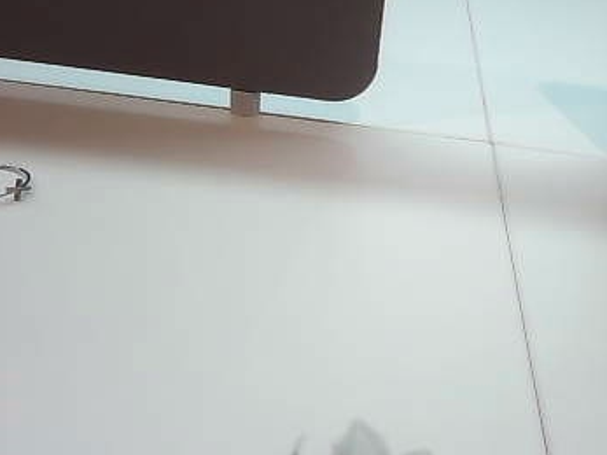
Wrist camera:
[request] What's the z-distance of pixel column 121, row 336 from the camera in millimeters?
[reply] 390
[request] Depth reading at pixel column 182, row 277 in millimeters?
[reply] 436
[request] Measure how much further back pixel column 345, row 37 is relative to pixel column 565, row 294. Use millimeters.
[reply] 141
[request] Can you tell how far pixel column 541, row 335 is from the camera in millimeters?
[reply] 407
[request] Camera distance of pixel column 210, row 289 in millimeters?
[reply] 428
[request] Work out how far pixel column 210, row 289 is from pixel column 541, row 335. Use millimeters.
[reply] 175
